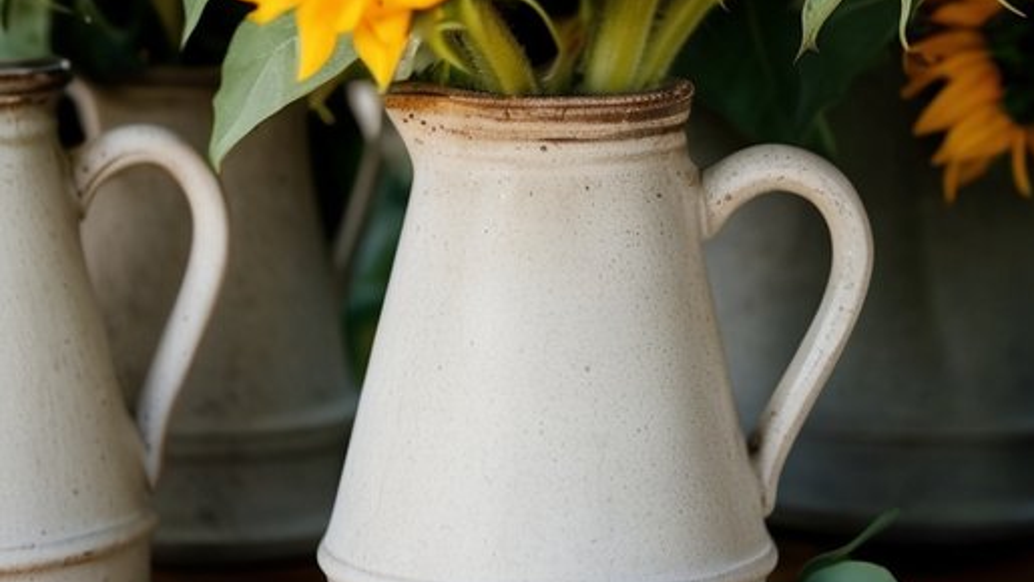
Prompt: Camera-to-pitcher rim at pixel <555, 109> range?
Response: about 4.3 ft

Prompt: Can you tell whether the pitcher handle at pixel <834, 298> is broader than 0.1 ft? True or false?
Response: true

